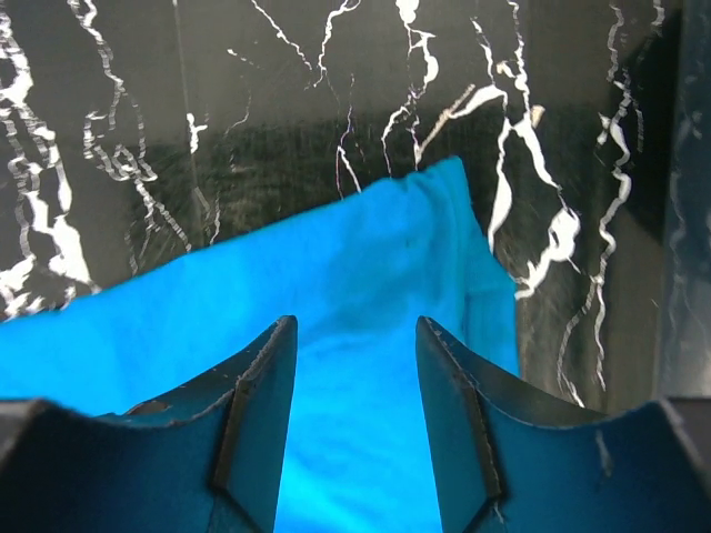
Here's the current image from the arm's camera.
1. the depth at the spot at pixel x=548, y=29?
The depth is 16.4 centimetres.
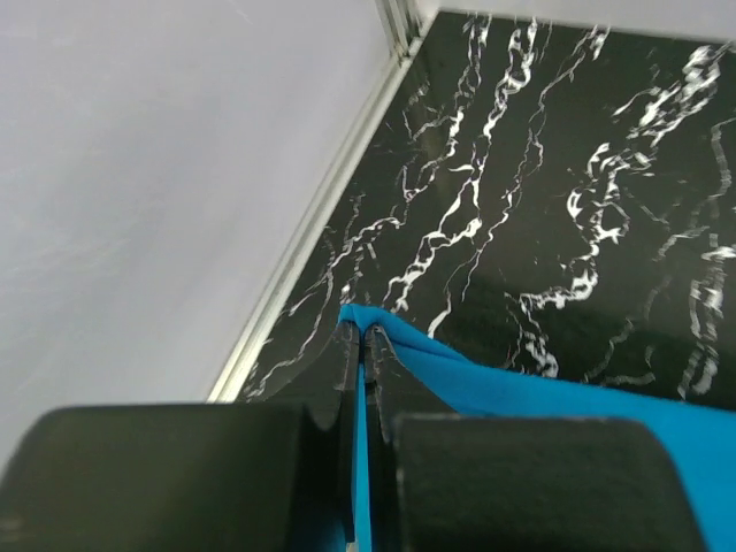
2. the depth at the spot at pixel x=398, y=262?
The depth is 42.2 centimetres.
